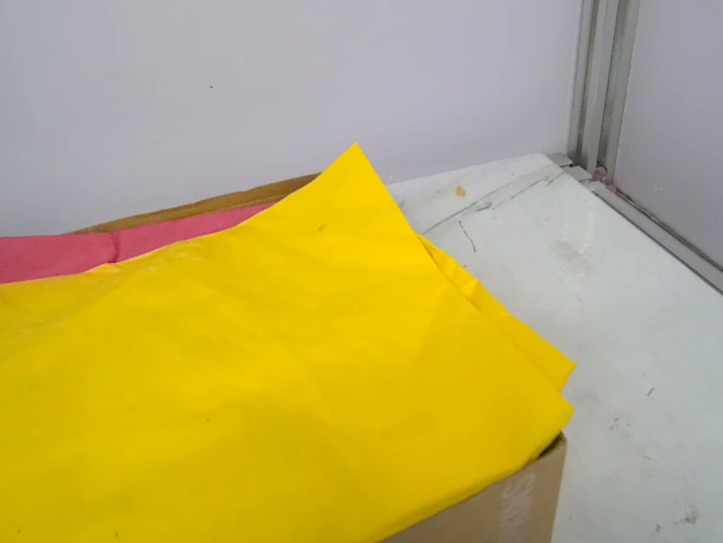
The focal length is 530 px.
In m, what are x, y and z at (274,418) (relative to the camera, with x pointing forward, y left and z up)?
(0.194, 0.031, -0.050)

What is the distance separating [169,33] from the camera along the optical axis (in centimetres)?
36.4

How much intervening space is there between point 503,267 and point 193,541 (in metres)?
0.224

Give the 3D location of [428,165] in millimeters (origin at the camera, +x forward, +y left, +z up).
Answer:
(453, -58, 84)

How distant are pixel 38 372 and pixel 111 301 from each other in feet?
0.142

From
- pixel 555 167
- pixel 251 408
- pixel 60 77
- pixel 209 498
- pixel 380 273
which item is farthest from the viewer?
pixel 555 167

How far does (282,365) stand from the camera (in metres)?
0.215

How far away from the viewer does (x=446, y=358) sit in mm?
201

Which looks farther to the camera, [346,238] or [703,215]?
[703,215]

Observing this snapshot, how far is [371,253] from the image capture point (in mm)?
258

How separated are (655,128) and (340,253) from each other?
29.0 centimetres

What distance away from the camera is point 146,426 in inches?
7.79

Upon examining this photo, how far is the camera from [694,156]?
36.7cm

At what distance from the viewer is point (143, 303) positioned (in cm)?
25.3

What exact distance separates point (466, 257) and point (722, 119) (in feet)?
0.633

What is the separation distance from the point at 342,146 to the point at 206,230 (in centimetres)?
16.3

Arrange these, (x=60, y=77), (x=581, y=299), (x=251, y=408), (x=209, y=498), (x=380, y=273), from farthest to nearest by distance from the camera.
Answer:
(x=60, y=77) > (x=581, y=299) > (x=380, y=273) > (x=251, y=408) > (x=209, y=498)

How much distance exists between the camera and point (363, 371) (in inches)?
8.20

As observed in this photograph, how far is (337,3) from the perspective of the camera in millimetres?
377

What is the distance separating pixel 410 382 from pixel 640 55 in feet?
1.119

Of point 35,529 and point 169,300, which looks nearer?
point 35,529

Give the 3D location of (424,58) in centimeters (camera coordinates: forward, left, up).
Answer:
(40.9, -4.9, 15.1)
